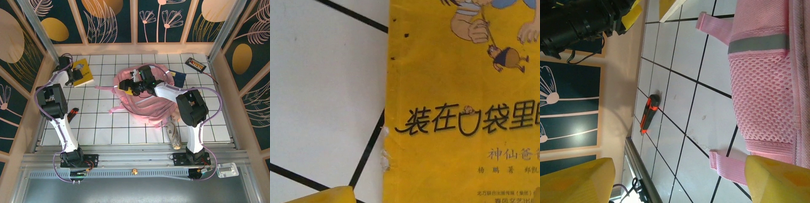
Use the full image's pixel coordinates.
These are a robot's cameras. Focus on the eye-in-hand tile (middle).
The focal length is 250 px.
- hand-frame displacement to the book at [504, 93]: right: 0.034 meters, up: 0.017 meters and forward: 0.061 meters
